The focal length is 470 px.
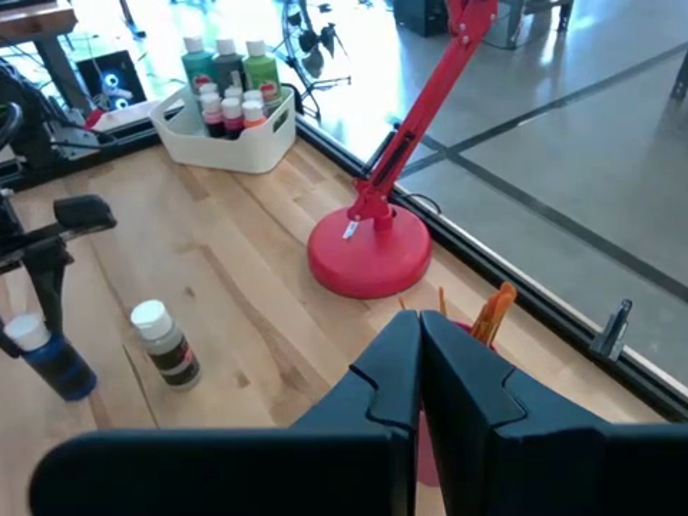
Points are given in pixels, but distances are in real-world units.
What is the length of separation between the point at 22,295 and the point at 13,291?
15mm

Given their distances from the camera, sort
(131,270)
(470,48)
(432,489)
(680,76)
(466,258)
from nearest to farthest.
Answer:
(432,489) → (470,48) → (466,258) → (131,270) → (680,76)

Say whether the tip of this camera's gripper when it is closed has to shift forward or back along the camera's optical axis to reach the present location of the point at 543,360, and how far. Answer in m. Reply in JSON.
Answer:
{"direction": "forward", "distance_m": 0.329}

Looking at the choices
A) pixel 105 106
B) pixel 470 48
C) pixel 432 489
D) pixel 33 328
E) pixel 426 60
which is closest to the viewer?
pixel 432 489

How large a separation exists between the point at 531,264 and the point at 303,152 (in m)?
1.203

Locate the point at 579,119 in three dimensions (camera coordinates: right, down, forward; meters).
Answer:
(1.264, -0.742, 2.388)

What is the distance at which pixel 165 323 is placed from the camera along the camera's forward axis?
1.318 feet

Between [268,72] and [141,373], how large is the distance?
1.482 ft

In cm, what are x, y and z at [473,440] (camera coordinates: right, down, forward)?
(1.8, 2.6, 6.5)

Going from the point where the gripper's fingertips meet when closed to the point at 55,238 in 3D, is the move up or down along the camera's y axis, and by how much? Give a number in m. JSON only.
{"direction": "up", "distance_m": 0.034}

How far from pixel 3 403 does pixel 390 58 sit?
320.0cm

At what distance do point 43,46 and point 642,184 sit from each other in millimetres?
2308

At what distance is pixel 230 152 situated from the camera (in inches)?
27.63

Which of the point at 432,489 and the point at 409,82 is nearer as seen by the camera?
the point at 432,489

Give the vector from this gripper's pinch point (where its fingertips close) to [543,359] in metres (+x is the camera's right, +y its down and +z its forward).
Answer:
(0.174, 0.080, 0.330)

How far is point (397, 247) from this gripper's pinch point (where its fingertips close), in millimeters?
429

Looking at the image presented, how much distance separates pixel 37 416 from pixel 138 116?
578mm

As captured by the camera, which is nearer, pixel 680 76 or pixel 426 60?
pixel 680 76

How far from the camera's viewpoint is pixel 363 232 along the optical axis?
1.829 feet

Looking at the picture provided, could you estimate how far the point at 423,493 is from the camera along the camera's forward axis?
14.29 inches

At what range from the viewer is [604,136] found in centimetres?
224.9

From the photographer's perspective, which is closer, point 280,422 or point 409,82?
point 280,422

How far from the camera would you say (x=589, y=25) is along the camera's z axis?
132.20 inches

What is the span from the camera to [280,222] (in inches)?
24.81

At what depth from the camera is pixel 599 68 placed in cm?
282.5

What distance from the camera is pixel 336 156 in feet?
2.365

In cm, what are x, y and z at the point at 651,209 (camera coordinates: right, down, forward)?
(127.5, -19.9, 182.2)
